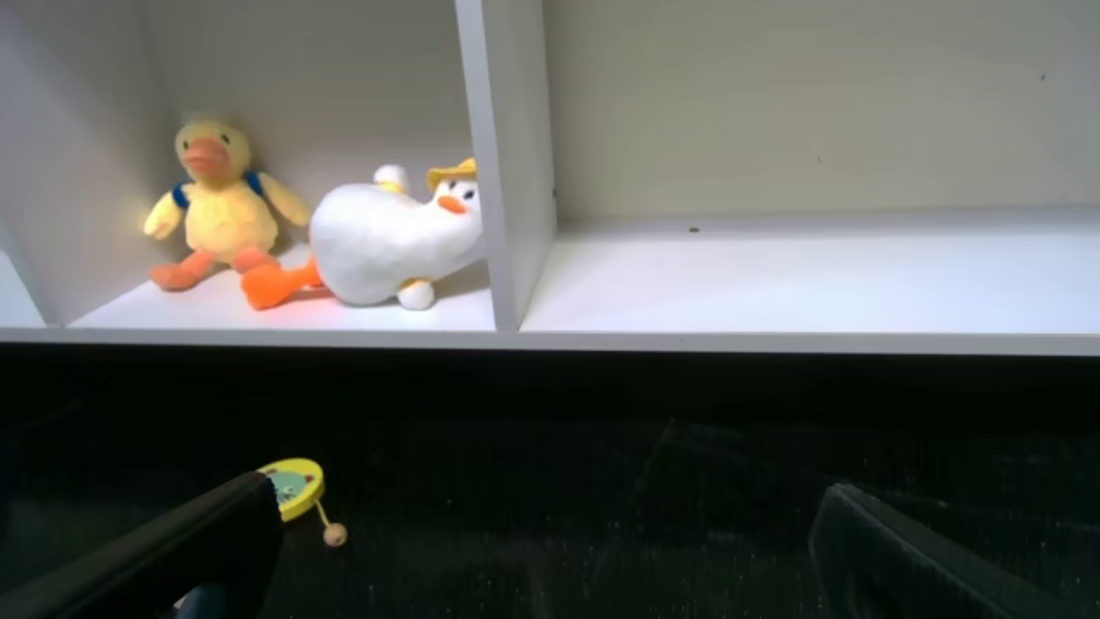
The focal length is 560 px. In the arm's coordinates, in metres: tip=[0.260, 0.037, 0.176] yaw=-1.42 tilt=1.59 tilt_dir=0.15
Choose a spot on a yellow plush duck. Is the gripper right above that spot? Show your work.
Yellow plush duck: at (231, 222)
Where the gripper would land: below the picture
Error right in the picture ≈ -0.248 m
Error up in the picture ≈ 0.327 m
Picture right, in the arm's axes = (cos(yaw), sin(yaw)) = (cos(-1.42), sin(-1.42)) = (0.150, -0.989)
Picture up, in the arm's axes = (-sin(yaw), cos(yaw)) = (0.989, 0.150)
Move = error right · picture right + error up · picture up = -0.248 · (0.150, -0.989) + 0.327 · (0.989, 0.150) = (0.286, 0.294) m
Goal = tip + move = (0.260, 0.037) + (0.286, 0.294) = (0.546, 0.331) m
Length of the move = √(0.286² + 0.294²) = 0.410 m
Lined up (within 0.02 m)? 0.410 ≥ 0.02, so no
